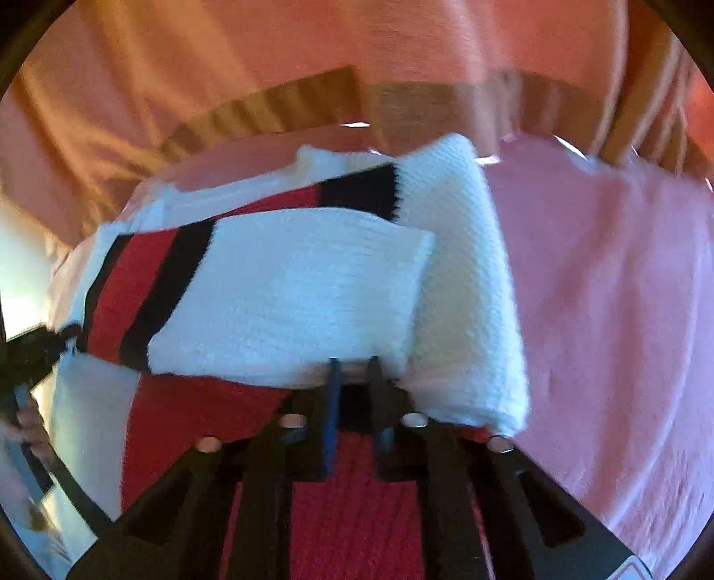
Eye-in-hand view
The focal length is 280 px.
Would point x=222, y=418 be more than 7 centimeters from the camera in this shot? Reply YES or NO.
YES.

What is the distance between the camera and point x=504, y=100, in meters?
~0.178 meters.

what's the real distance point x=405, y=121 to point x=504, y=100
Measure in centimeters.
~11.1 centimeters.

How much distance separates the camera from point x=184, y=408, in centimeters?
~14.4 centimeters.

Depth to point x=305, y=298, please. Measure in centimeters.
~14.6 centimeters.

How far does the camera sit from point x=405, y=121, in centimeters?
~18.2 centimeters.

